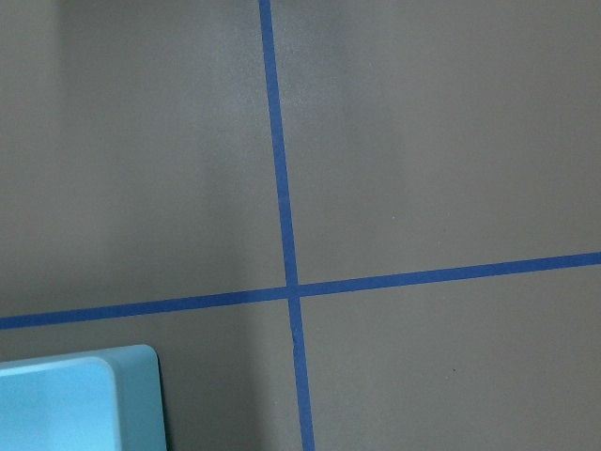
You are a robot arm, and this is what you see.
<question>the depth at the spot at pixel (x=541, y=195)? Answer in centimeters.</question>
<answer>38.0 centimeters</answer>
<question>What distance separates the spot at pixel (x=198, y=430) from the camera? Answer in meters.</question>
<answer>0.364 meters</answer>
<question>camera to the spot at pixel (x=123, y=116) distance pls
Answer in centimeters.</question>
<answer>38.9 centimeters</answer>
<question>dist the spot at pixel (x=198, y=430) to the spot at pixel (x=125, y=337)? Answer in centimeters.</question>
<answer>10.0 centimeters</answer>
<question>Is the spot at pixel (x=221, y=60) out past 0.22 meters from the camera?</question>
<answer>yes</answer>
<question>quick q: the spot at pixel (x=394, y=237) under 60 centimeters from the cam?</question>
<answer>yes</answer>
